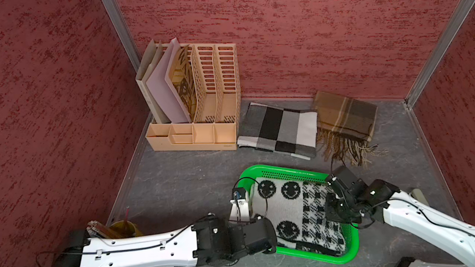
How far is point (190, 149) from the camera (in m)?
1.054
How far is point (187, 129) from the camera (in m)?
1.025
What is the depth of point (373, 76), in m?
1.175
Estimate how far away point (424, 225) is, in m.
0.495
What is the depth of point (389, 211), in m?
0.540
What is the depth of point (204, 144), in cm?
102.9
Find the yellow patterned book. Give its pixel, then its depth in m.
(181, 79), 1.011 m
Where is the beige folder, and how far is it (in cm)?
(158, 116), 99.3 cm
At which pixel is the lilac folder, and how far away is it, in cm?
(169, 103), 100.4 cm
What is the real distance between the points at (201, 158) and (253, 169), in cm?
25.5
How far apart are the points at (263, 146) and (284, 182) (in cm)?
19.4
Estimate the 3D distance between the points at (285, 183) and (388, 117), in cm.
58.7
